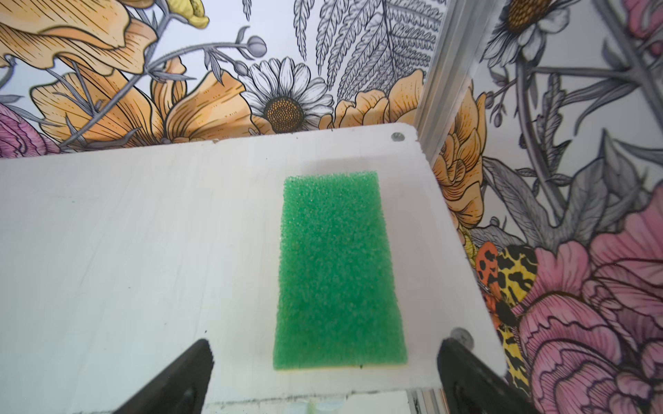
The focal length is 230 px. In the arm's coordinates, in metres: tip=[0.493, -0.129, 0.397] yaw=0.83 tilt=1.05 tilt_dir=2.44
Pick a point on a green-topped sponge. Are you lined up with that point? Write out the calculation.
Green-topped sponge: pixel (339, 273)
Spot straight below the gripper: (329, 353)
Offset right in the image ≈ 0.006 m
Offset up in the image ≈ 0.037 m
Image right, in the arm's axes = (cos(yaw), sin(yaw)) = (cos(0.83), sin(0.83)) = (0.675, 0.738)
Image up, in the arm's axes = (-sin(yaw), cos(yaw)) = (-0.738, 0.675)
Move = offset right × image right + offset up × image up = 0.006 × (0.675, 0.738) + 0.037 × (-0.738, 0.675) = (-0.023, 0.029) m
Goal = tip + move = (0.493, -0.129) + (-0.023, 0.029) = (0.470, -0.100) m
Length of the move = √((-0.023)² + 0.029²) = 0.037 m
Lined up (within 0.02 m)? 0.037 ≥ 0.02, so no
